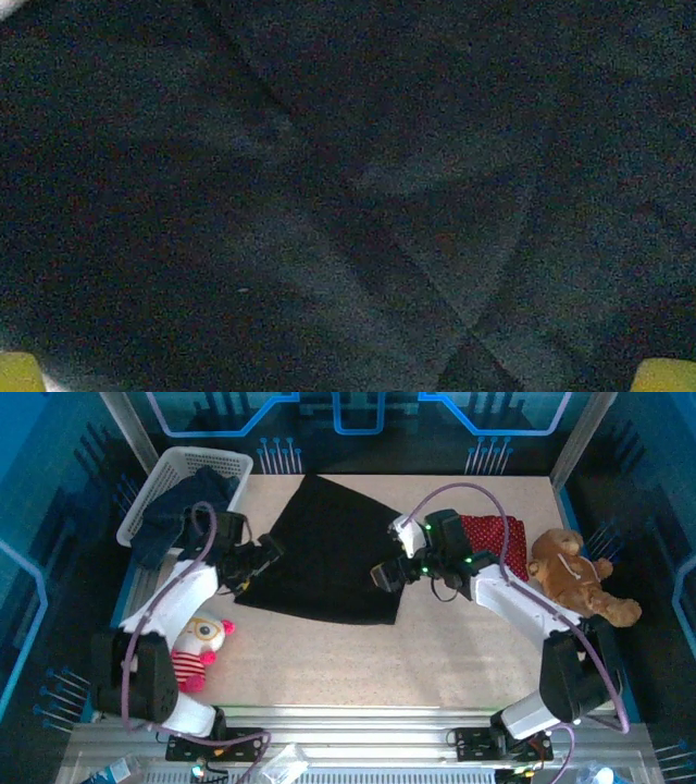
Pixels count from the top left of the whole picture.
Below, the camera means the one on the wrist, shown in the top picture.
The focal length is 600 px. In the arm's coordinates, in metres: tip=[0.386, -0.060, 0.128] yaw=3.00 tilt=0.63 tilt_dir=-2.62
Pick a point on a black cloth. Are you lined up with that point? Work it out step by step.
Black cloth: pixel (418, 112)
Where the gripper would land if it went straight down: (160, 247)
Offset right in the image ≈ 0.099 m
Offset up in the image ≈ 0.043 m
Image right, in the arm's axes = (cos(yaw), sin(yaw)) = (cos(3.00), sin(3.00)) = (-0.990, 0.141)
Image up, in the arm's axes = (-sin(yaw), cos(yaw)) = (-0.141, -0.990)
Move = offset right * image right + offset up * image up = 0.099 * (-0.990, 0.141) + 0.043 * (-0.141, -0.990) = (-0.104, -0.029) m
Goal = tip + move = (0.386, -0.060) + (-0.104, -0.029) = (0.282, -0.089) m
Distance to move = sqrt((-0.104)^2 + (-0.029)^2) = 0.108 m
Lined up (within 0.02 m)? 0.108 >= 0.02, so no
